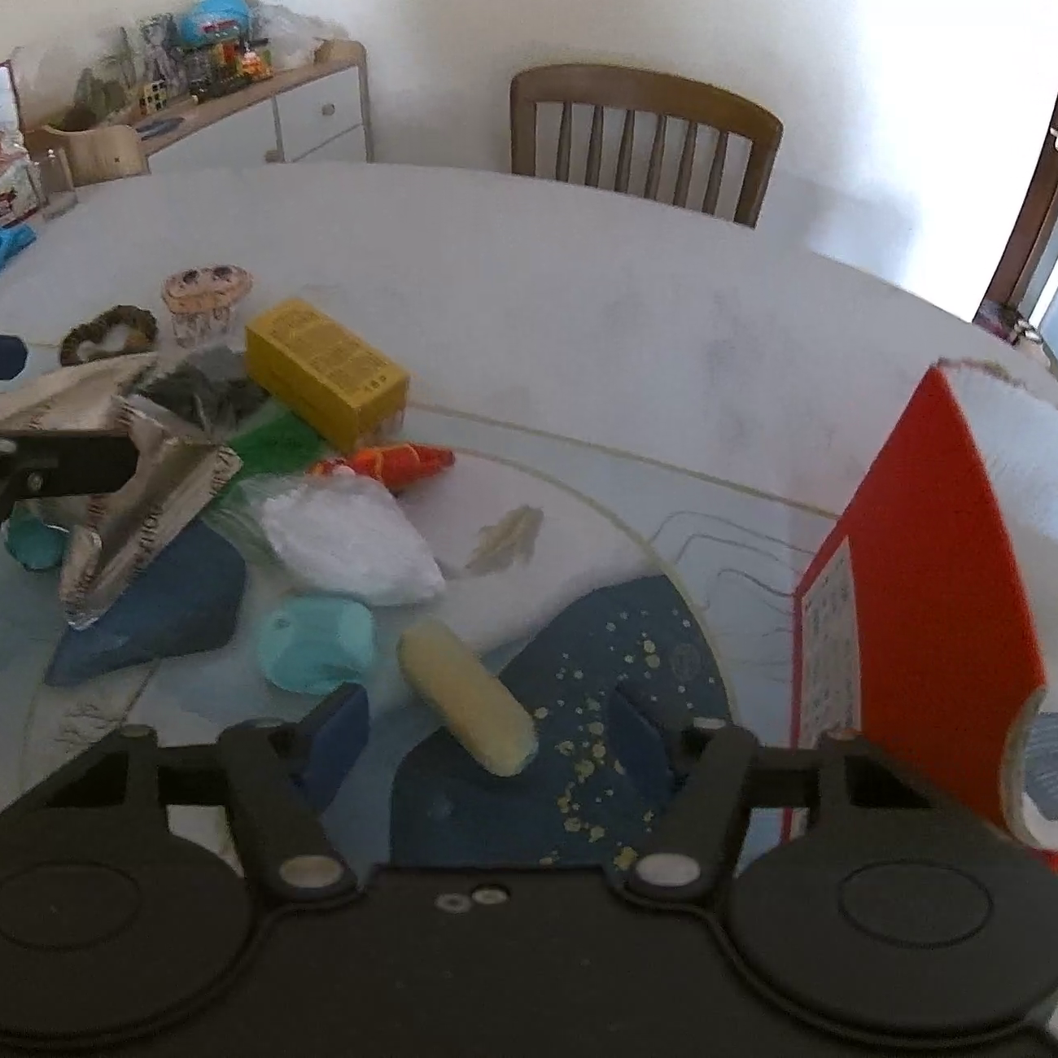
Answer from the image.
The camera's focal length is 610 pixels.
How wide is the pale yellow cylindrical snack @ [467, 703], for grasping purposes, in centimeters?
Maybe 1.9 cm.
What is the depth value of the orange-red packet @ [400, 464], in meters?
Somewhere near 0.215 m.
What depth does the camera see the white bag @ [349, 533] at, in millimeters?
Maybe 190 mm.
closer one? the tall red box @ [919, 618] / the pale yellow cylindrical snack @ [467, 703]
Closer: the tall red box
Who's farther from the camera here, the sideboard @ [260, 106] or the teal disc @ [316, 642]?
That's the sideboard.
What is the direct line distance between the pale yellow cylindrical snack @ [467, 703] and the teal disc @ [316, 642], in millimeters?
I'd say 48 mm.
